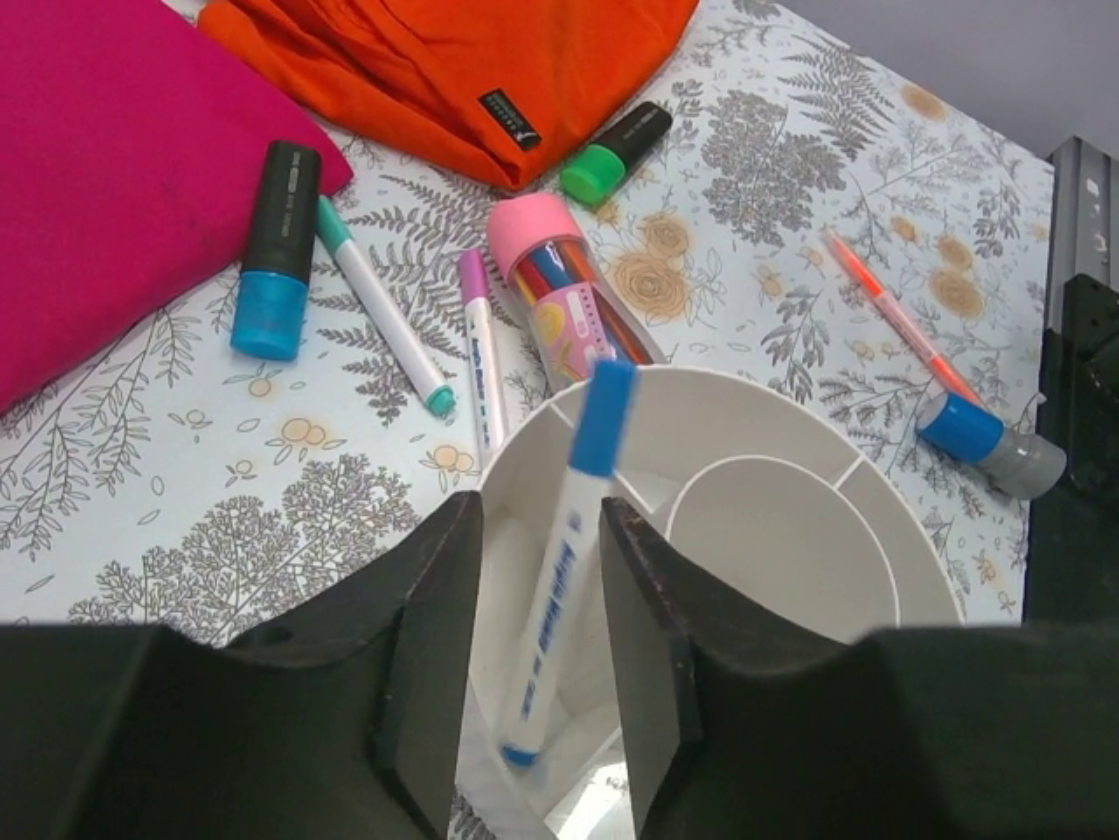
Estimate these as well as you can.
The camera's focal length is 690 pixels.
Prompt: What's the distance to the blue cap at column 600, row 429 from the camera position?
[A] 17 centimetres
[B] 33 centimetres
Response: [A] 17 centimetres

Prompt: the blue cap at column 600, row 429, width
[centimeters]
Response: 1 centimetre

Prompt: Please tell me whether the blue-capped marker at column 569, row 567 or the green-capped marker at column 612, row 156 is farther from the camera.
[A] the green-capped marker
[B] the blue-capped marker
Response: [A] the green-capped marker

Prompt: How long is the blue cap at column 600, row 429 physically?
[A] 5 centimetres
[B] 3 centimetres
Response: [B] 3 centimetres

